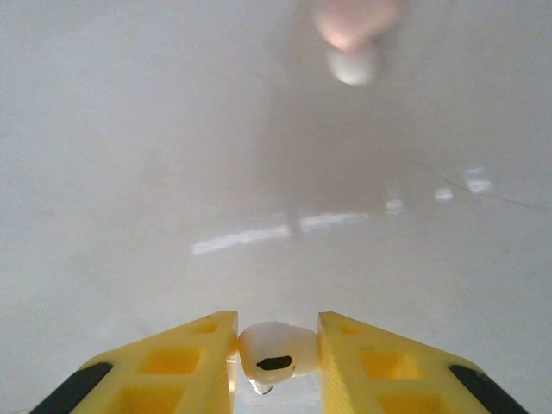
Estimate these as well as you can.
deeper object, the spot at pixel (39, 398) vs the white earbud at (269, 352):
the spot at pixel (39, 398)
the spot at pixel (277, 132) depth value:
11cm
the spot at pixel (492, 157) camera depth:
10cm
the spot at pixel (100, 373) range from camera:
6cm
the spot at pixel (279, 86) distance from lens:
10cm
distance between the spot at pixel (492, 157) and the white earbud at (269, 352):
9cm
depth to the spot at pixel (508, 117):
10cm
